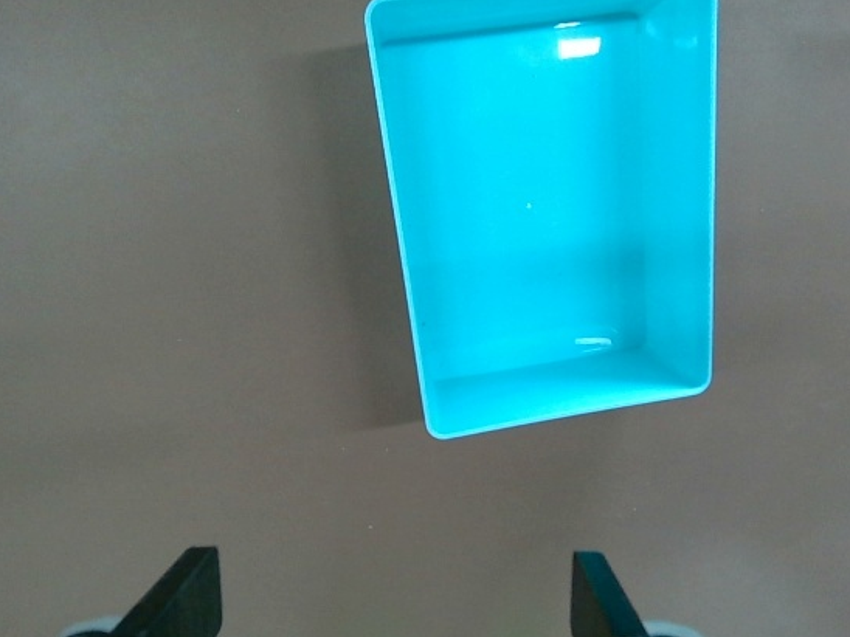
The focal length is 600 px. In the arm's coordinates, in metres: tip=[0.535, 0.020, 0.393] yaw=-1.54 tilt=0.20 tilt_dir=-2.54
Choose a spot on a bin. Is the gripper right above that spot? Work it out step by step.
Bin: pixel (570, 389)
Going straight down, the gripper lands at: (376, 291)
Offset right in the picture ≈ 0.161 m
Offset up in the picture ≈ -0.078 m
Picture right, in the arm's axes = (cos(yaw), sin(yaw)) = (cos(-1.54), sin(-1.54)) = (0.031, -1.000)
Picture up, in the arm's axes = (-sin(yaw), cos(yaw)) = (1.000, 0.031)
Move = offset right × picture right + offset up × picture up = 0.161 × (0.031, -1.000) + (-0.078) × (1.000, 0.031) = (-0.073, -0.163) m
New position = tip + move = (0.535, 0.020) + (-0.073, -0.163) = (0.462, -0.143) m
Distance to move = √((-0.073)² + (-0.163)²) = 0.179 m
Lined up (within 0.02 m)? 0.179 ≥ 0.02, so no
